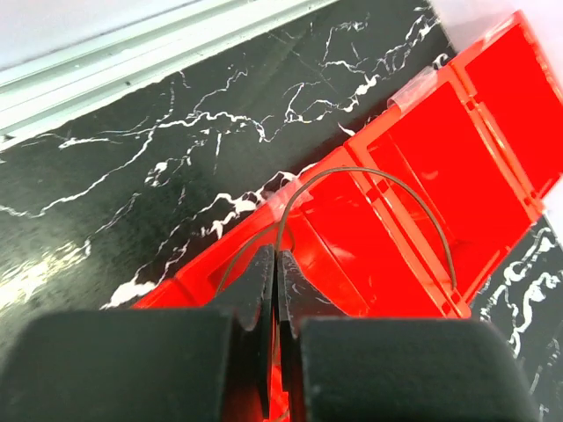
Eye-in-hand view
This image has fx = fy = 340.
> Need the closer of point (353, 15) and point (437, 269) to the camera.
point (437, 269)
> Depth of point (164, 75) from the viewer?
24.3 cm
> Compute the depth of point (101, 230) in camera coordinates.
21.4 cm
> what depth is point (177, 136) at
24.1 cm
> Give me the depth of point (135, 104).
23.2 cm
> How far back from the lens is point (413, 96)?
22.4 cm
> How far is point (413, 96) located from point (437, 269)?
11.4 cm
